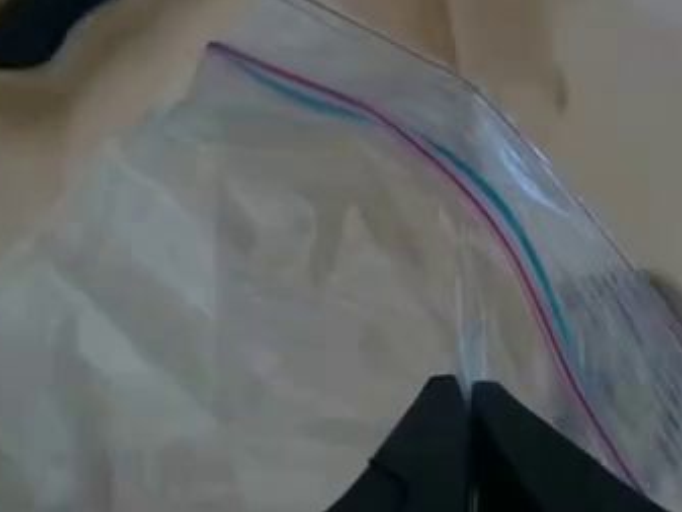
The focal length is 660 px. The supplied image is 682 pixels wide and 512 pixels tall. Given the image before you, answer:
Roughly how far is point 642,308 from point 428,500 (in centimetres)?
16.5

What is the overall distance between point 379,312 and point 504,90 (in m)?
0.106

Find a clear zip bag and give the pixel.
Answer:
(249, 316)

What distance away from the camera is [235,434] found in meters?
0.167

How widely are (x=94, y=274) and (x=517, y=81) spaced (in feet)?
0.529

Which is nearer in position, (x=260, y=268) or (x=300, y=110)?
(x=260, y=268)

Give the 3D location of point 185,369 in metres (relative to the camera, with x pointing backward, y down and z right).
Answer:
(-0.174, 0.030, -0.040)

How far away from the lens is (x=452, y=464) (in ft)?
0.235

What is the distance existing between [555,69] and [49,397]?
0.206 m

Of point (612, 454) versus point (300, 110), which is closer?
point (612, 454)

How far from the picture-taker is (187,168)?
0.671ft

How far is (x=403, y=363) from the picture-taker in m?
0.182

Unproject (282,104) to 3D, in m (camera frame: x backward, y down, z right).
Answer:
(-0.219, -0.049, -0.018)

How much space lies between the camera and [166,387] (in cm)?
17.1

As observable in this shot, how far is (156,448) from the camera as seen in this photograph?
0.534ft

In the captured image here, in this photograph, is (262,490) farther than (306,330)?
No

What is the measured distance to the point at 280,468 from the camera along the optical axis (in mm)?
164

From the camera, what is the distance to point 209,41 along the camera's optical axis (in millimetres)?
231
